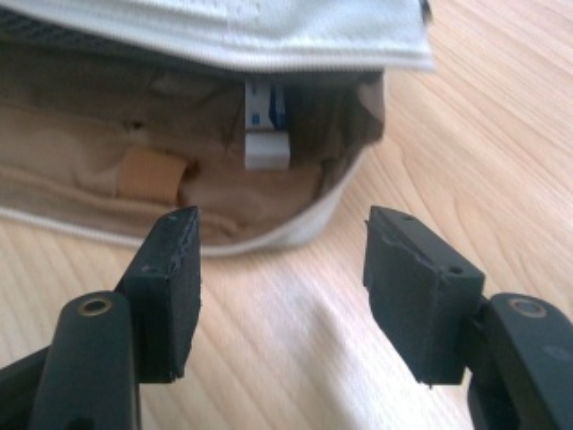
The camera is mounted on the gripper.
measured depth of the small eraser seen at (267, 146): 5.8 in.
the small eraser seen at (267, 146) breadth: 0.6 in.
